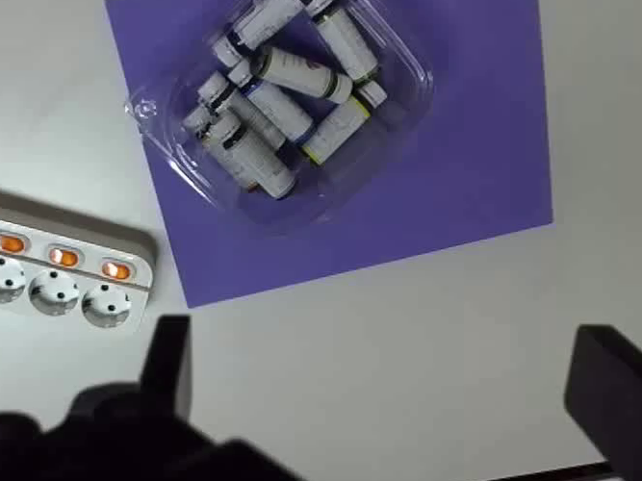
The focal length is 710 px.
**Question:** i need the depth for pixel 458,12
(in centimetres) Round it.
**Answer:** 57 centimetres

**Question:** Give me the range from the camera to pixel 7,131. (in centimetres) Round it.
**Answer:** 53 centimetres

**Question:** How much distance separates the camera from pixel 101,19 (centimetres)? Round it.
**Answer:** 52 centimetres

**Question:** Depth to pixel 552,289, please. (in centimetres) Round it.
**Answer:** 67 centimetres

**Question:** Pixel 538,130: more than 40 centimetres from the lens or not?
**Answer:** Yes

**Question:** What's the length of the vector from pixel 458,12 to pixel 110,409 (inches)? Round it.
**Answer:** 20 inches

